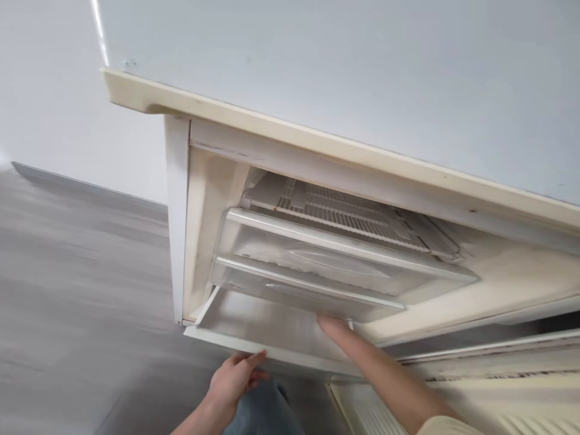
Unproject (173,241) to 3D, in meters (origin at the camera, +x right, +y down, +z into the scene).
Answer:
(-0.170, 0.046, 0.256)

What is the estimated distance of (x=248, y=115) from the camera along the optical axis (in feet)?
0.293

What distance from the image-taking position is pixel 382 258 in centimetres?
28.2

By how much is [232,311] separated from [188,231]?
0.499 metres

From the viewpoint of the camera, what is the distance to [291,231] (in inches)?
10.22

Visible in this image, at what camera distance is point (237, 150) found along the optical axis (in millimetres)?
156

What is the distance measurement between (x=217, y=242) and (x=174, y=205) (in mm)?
127

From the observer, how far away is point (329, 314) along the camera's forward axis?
0.469m

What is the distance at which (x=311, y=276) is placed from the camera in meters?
0.335

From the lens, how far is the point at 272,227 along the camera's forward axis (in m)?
0.257

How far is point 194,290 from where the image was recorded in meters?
0.390

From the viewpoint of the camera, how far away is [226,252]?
335 mm

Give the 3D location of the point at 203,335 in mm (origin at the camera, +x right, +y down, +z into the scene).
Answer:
(-171, 307, 349)

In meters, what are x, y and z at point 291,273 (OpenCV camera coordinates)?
(0.001, 0.131, 0.335)
